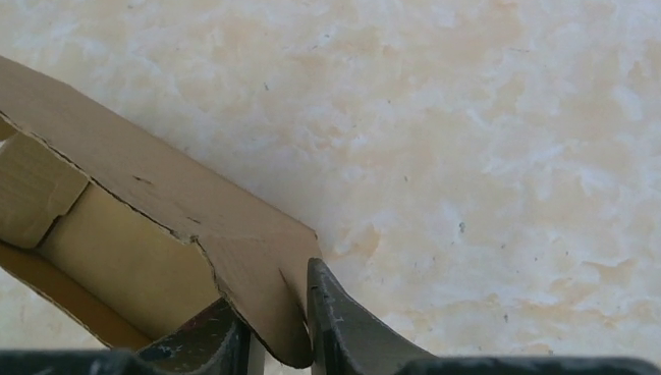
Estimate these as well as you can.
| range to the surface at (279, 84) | 12 in |
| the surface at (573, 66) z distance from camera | 12 in |
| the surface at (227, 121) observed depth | 12 in |
